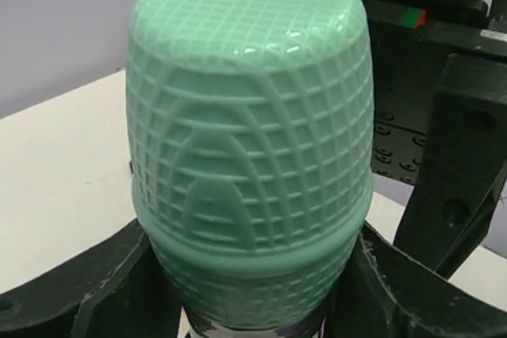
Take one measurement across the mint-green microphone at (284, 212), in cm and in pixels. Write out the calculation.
Real size: about 4.2 cm
Edge pixels: (137, 212), (365, 212)
Size in pixels = 365 - 137 = 228 px
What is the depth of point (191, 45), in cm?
7.3
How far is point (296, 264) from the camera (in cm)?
9.2
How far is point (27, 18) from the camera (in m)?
0.680
